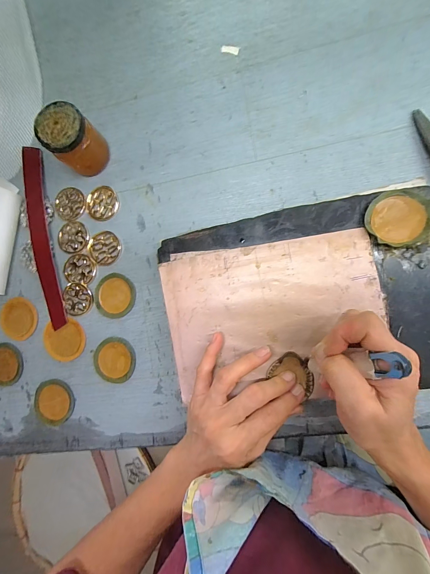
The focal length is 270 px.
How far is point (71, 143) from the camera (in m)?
0.310
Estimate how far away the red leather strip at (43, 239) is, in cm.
36.5
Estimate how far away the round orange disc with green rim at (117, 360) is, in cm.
35.0
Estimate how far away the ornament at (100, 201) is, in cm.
36.4
